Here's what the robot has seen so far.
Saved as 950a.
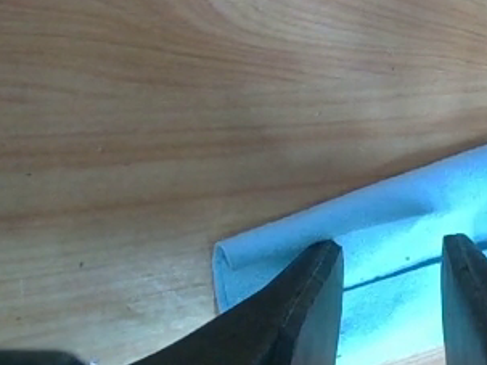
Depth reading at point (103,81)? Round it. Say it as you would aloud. Eleven centimetres.
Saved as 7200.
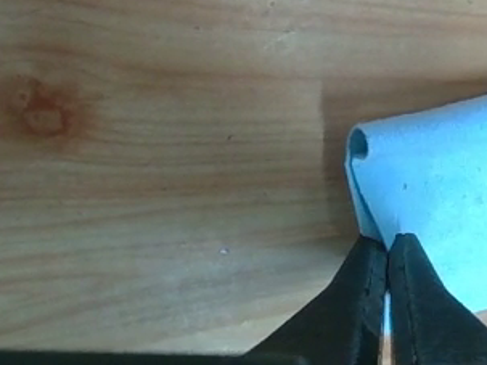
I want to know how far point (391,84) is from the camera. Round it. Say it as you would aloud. Thirteen centimetres.
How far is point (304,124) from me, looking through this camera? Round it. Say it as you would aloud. Thirteen centimetres.
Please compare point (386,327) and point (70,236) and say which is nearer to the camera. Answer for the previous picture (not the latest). Point (70,236).
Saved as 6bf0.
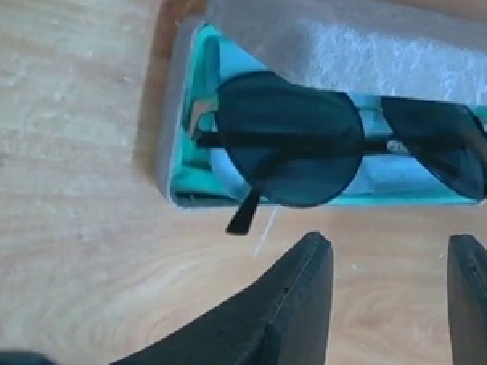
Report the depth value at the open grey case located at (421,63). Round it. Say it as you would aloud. Nineteen centimetres.
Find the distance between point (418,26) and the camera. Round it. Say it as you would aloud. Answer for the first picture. Thirteen centimetres.
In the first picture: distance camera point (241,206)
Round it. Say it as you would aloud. Fourteen centimetres.
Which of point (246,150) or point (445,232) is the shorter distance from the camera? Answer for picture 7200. Point (246,150).
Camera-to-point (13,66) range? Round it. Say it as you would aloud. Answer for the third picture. Twenty-three centimetres.
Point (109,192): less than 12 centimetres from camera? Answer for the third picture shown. No.
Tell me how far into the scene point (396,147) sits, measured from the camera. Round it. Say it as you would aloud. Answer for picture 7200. Thirteen centimetres.
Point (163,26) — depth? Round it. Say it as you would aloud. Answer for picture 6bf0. Twenty-four centimetres.
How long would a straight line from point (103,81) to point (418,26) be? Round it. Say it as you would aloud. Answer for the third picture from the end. Six centimetres.
